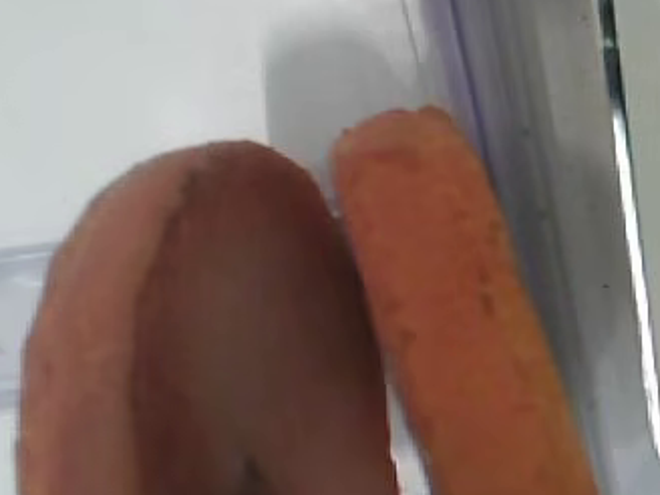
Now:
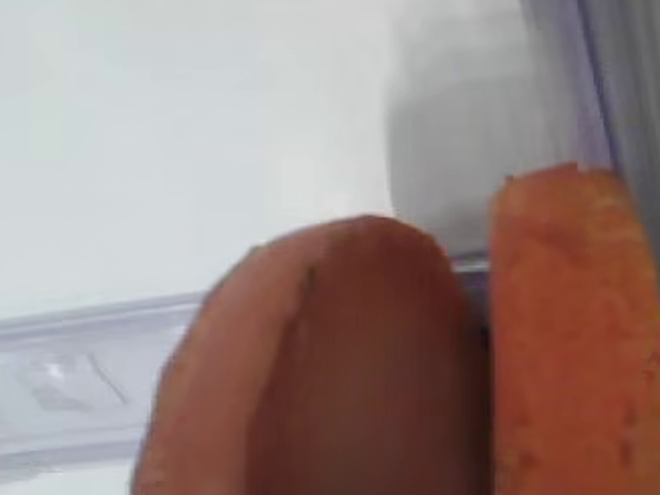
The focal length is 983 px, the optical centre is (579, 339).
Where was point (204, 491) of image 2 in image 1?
[94, 351]
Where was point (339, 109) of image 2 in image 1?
[218, 60]
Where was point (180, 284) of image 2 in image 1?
[56, 234]
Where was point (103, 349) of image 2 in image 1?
out of view
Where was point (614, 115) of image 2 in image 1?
[479, 70]
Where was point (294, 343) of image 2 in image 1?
[179, 234]
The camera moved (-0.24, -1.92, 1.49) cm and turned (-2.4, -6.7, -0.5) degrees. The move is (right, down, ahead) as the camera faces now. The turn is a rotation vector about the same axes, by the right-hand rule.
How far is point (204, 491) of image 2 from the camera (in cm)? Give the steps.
In image 1: (94, 351)
Lens distortion: small
Corrected for the turn = (94, 351) rotated by (2.4, 6.7, 0.5) degrees = (230, 307)
Shift in y = 307 − 491 = -184 px
Pixels from centre = 307 − 339 = -32 px
Depth = (focal length × move down − pixels from centre × move ahead) / shift = (983 × (-1.92) − (-32) × 1.49) / (-184) = (-1887.36 − (-47.68)) / (-184) = -1839.68 / (-184) = 10.0 cm
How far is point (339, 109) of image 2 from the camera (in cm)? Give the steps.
In image 1: (218, 60)
Lens distortion: small
Corrected for the turn = (218, 60) rotated by (2.4, 6.7, 0.5) degrees = (343, 23)
Shift in y = 23 − 109 = -86 px
Pixels from centre = 23 − 339 = -316 px
Depth = (focal length × move down − pixels from centre × move ahead) / shift = (983 × (-1.92) − (-316) × 1.49) / (-86) = (-1887.36 − (-470.84)) / (-86) = -1416.52 / (-86) = 16.5 cm
